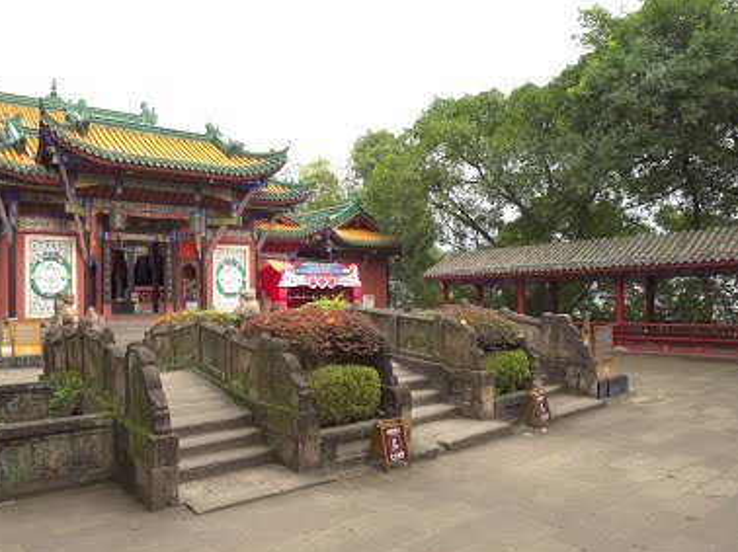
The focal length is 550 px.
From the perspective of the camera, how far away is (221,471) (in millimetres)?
5399

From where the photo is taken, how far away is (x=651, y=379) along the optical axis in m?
12.7

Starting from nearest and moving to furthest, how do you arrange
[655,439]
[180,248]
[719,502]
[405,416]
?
[719,502] → [405,416] → [655,439] → [180,248]

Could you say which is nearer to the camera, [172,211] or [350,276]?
[172,211]

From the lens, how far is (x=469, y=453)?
6.81 metres

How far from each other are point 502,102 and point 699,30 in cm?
742

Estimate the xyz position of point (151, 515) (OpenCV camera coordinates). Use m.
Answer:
(-1.83, 2.02, 4.31)

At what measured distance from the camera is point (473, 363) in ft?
27.4

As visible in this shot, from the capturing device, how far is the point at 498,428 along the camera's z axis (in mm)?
7603

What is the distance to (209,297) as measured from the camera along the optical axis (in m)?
16.1

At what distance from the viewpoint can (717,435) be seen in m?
7.91

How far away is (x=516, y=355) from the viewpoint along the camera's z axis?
8754mm

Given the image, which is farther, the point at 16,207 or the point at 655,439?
the point at 16,207

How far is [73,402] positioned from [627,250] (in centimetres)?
1605

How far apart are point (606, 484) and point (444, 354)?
3321mm

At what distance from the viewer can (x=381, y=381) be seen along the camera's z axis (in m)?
6.71

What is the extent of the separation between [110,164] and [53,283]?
142 inches

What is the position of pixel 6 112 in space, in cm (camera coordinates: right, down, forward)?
(-1414, -648, 1950)

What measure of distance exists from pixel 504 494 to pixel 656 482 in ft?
5.28

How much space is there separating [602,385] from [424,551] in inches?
274

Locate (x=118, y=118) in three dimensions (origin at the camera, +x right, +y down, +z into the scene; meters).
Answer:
(-9.45, -5.99, 19.50)

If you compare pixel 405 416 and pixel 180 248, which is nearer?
pixel 405 416

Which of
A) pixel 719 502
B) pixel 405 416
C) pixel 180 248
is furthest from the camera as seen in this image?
pixel 180 248
